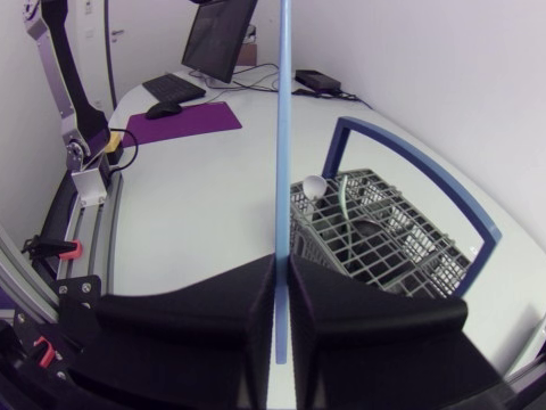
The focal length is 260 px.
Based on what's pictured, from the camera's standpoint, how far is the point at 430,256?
23.8 centimetres

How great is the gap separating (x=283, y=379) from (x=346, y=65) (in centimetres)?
117.7

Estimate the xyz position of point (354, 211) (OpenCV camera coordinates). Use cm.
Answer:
(9.3, 0.8, 28.7)

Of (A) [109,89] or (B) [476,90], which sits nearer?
(B) [476,90]

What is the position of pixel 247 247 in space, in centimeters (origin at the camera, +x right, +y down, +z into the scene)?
(-3.9, 6.5, 39.0)

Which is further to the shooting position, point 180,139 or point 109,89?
point 109,89

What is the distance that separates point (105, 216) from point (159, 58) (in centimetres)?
249.9

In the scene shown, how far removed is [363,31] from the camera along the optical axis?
0.84 meters

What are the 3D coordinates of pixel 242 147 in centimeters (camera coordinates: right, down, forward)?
(-7.5, -14.1, 62.5)

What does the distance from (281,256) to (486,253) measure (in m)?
0.16

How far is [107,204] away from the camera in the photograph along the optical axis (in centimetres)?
38.2

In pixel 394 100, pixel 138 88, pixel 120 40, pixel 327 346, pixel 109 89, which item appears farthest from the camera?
pixel 109 89

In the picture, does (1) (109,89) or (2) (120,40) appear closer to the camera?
(2) (120,40)

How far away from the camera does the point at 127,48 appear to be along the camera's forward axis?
77.38 inches

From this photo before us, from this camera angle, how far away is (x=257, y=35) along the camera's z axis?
195.4 centimetres

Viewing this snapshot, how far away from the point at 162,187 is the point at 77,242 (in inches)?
8.62

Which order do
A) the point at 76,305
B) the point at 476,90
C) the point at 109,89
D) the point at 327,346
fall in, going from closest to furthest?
1. the point at 327,346
2. the point at 76,305
3. the point at 476,90
4. the point at 109,89

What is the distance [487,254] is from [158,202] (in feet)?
1.61

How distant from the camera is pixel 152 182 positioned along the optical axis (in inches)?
19.61

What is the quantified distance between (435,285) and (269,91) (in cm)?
99.1

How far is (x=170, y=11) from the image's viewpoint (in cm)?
185.2

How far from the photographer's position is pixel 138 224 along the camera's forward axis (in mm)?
407

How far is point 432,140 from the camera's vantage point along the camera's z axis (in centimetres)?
71.5
